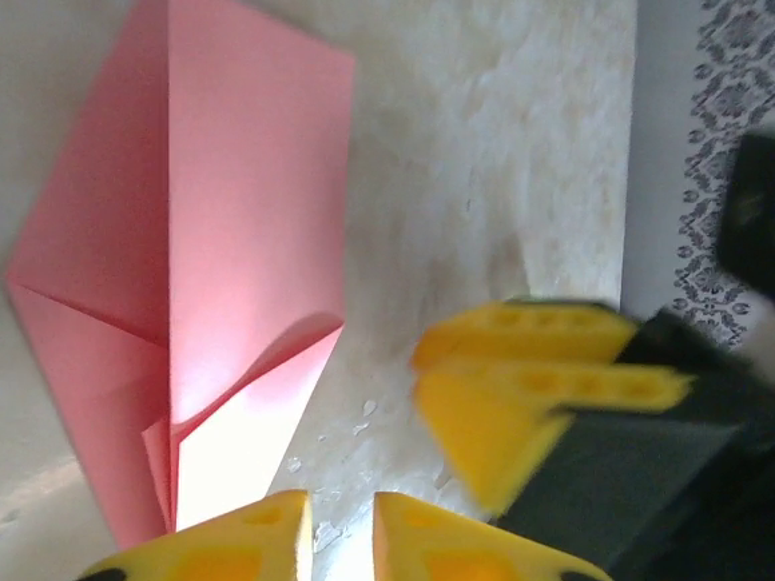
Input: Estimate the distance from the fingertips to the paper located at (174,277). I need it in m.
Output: 0.089 m
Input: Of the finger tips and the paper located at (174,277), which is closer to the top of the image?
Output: the paper located at (174,277)
